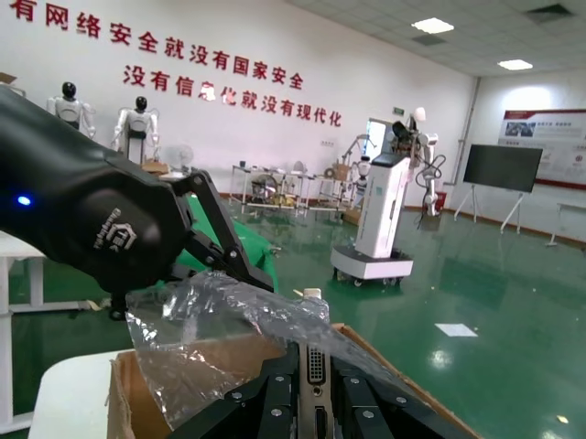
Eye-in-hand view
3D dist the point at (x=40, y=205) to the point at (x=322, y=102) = 7.0 meters
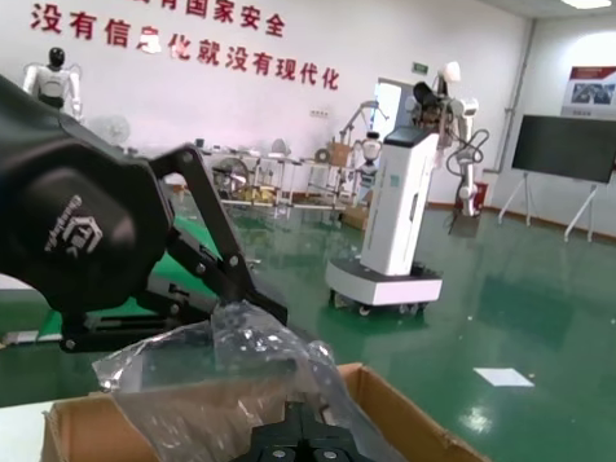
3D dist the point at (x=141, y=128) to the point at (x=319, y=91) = 2.4 meters
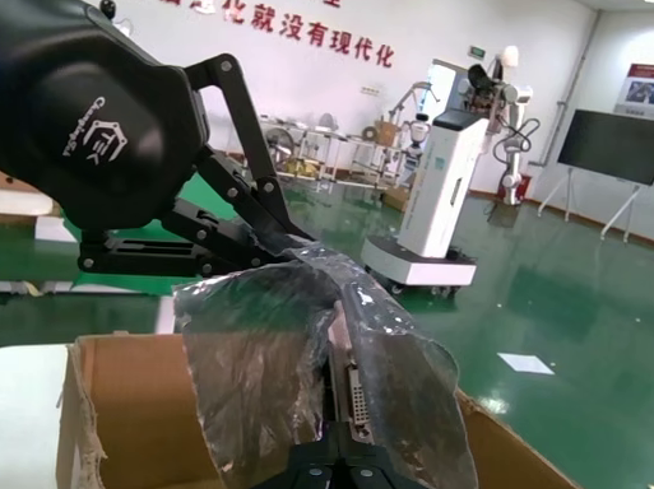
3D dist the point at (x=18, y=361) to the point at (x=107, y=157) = 0.5 meters
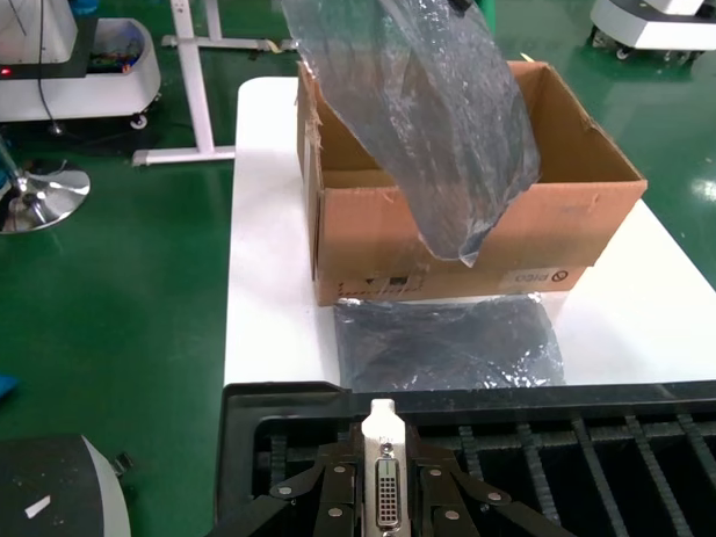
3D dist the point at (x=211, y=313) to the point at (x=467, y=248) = 1.2 meters
